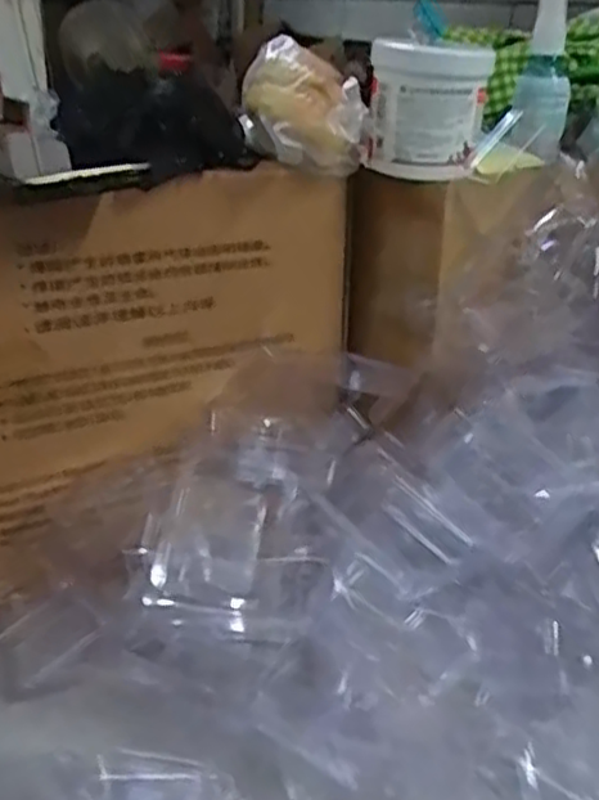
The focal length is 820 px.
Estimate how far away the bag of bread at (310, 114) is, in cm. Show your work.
Endpoints: (291, 36), (291, 166)
Physical size: about 8.2 cm
Size in the image = 166 - 36 = 130 px
Distance from the camera = focal length * physical size / size in the image = 820 * 8.2 / 130 = 51.7 cm
